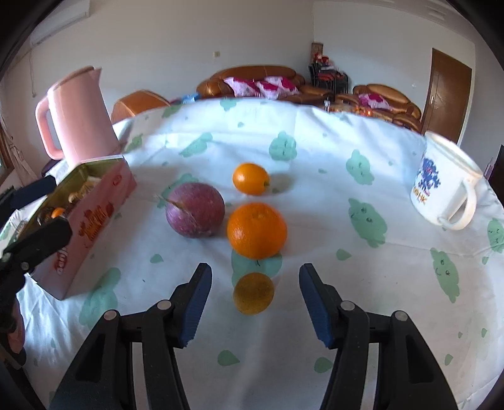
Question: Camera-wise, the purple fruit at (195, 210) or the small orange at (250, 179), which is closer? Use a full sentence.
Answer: In this photo, of the purple fruit at (195, 210) and the small orange at (250, 179), the one closer to the camera is the purple fruit.

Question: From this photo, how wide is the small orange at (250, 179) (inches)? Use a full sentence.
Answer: The span of the small orange at (250, 179) from edge to edge is 1.6 in.

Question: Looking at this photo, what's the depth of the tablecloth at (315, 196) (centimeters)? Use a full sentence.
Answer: From the viewpoint of this photo, the tablecloth at (315, 196) is 20.7 cm away.

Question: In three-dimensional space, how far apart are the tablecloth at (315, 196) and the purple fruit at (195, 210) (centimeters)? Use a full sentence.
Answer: The straight-line distance between the tablecloth at (315, 196) and the purple fruit at (195, 210) is 13.1 cm.

